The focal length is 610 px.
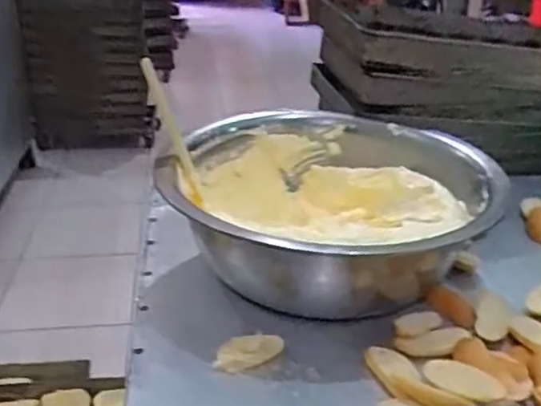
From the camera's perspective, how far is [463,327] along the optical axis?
0.776 m

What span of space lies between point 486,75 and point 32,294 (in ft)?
4.869

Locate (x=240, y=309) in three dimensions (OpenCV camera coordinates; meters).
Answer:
(-0.042, 0.148, 0.853)

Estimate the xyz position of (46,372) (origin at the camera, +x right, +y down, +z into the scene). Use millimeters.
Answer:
(-429, 325, 1168)

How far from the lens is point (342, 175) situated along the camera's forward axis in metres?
1.032

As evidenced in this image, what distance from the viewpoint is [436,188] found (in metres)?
0.851

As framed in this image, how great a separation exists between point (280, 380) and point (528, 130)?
2.426ft

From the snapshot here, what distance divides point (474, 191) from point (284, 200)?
357mm

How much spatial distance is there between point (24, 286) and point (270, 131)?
4.087 feet

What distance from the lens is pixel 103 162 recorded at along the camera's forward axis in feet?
9.164

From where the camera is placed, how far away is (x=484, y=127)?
1151 millimetres

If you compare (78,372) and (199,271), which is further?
(78,372)

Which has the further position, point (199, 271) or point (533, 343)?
point (199, 271)

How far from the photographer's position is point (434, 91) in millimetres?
1086

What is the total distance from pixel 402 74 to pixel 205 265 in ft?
1.623

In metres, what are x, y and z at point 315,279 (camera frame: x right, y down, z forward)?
(0.054, 0.093, 0.745)

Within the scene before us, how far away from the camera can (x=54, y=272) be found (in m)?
1.986

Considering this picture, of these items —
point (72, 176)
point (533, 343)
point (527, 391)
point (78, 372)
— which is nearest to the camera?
point (527, 391)

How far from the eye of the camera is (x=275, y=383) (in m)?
0.699

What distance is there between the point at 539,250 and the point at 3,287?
1.615m

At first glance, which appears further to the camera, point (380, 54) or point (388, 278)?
point (380, 54)

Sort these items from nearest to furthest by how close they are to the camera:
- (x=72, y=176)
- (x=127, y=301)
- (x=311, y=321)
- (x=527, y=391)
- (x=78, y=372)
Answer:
(x=527, y=391), (x=311, y=321), (x=78, y=372), (x=127, y=301), (x=72, y=176)

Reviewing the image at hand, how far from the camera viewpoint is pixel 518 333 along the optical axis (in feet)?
2.430
